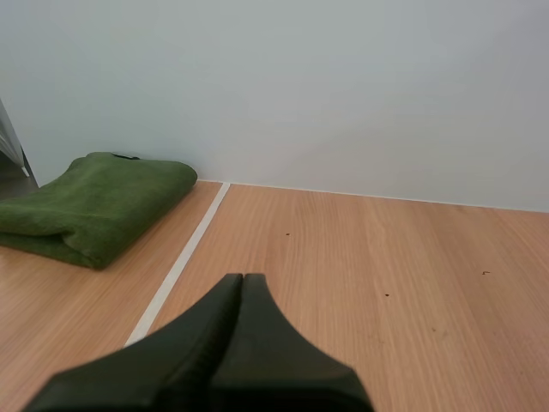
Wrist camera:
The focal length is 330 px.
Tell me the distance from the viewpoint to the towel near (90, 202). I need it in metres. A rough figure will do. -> Around 0.37 metres.
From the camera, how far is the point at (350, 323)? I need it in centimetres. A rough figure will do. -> I'd say 29 centimetres.
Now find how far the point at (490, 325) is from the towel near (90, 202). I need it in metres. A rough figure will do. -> approx 0.42 metres
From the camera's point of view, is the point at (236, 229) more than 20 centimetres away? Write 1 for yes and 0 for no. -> 1
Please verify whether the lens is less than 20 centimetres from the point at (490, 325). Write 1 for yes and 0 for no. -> 0
